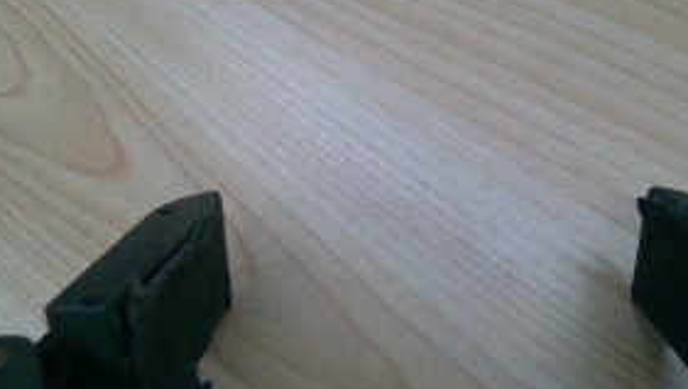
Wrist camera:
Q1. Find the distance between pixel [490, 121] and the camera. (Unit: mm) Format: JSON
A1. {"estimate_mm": 122}

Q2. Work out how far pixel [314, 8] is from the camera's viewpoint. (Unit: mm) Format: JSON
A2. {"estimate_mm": 142}

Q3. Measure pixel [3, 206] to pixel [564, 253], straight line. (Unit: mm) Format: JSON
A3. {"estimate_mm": 121}

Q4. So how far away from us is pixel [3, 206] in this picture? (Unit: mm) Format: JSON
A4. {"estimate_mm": 122}

